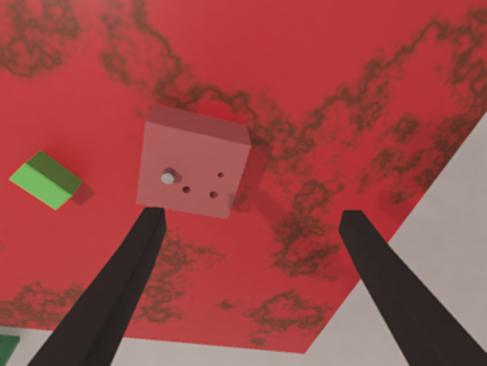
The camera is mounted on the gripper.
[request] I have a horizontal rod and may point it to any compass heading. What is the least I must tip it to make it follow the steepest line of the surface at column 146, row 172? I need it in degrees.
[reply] 0
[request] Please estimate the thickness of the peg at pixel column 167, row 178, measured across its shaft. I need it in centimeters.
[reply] 0.8
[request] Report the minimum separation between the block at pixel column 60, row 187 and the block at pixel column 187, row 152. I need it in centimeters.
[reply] 5.1
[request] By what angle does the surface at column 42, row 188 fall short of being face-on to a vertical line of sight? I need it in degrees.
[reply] 0
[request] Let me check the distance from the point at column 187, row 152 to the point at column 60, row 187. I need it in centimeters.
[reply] 10.5
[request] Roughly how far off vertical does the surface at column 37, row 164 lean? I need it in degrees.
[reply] 1
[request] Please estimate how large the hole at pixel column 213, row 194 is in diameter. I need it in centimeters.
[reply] 0.6
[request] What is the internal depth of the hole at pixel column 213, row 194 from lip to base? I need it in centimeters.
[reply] 0.5
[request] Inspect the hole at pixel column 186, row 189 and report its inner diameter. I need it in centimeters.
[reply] 0.6
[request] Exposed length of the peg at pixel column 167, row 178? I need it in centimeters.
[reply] 0.8
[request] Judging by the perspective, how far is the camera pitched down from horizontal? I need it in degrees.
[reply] 58
